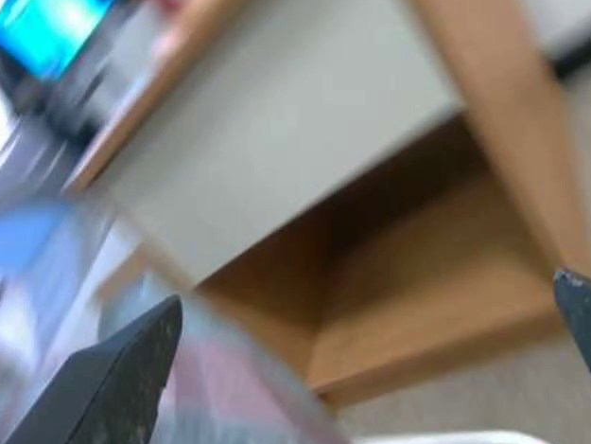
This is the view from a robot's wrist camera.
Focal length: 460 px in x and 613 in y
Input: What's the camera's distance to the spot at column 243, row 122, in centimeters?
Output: 43.1 cm
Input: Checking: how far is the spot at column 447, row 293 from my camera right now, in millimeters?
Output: 572 mm
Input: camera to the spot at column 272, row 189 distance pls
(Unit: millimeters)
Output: 475 mm
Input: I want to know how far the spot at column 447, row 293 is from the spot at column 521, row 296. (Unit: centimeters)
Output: 9.9 cm
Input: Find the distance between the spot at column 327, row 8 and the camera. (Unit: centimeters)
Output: 34.7 cm
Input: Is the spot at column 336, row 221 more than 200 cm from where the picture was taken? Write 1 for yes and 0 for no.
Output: 0
